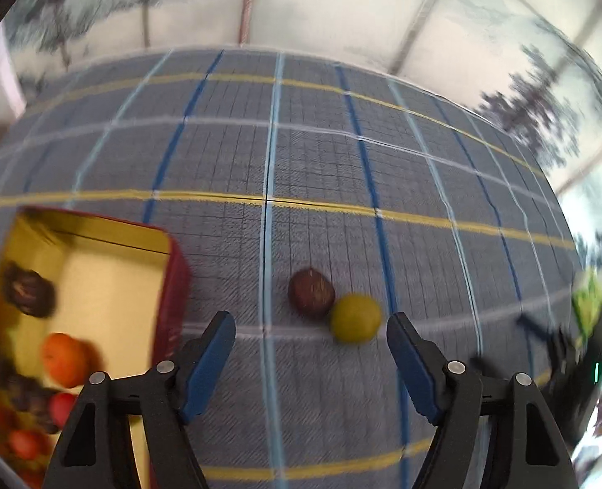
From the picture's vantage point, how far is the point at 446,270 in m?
0.226

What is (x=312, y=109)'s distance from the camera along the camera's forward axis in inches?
11.43

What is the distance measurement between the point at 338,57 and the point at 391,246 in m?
0.724

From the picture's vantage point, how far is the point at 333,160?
0.839 ft

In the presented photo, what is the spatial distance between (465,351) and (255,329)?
7.64 inches

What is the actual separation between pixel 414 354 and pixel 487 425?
224mm

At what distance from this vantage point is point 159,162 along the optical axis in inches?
8.47

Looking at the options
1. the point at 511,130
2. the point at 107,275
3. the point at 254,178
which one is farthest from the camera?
the point at 511,130

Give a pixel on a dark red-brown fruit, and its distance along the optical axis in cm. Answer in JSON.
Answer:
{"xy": [311, 292], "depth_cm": 16.5}

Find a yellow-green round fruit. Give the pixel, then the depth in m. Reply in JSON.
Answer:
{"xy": [356, 318], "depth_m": 0.156}

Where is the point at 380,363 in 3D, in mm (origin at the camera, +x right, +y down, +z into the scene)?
(61, 92, 175)

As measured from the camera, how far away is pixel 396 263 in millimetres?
217

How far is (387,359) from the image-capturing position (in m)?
0.177

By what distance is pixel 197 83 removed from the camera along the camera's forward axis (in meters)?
0.282

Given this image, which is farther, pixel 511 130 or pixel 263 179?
pixel 511 130

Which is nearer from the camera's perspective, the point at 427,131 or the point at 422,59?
the point at 427,131

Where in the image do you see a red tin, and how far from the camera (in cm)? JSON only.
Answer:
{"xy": [175, 282], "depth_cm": 14.0}

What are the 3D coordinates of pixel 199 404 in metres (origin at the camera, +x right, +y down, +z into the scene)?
(-0.033, 0.052, 0.067)

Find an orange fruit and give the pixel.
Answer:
(65, 359)

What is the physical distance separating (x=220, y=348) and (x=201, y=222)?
0.130 metres

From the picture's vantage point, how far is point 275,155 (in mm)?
243
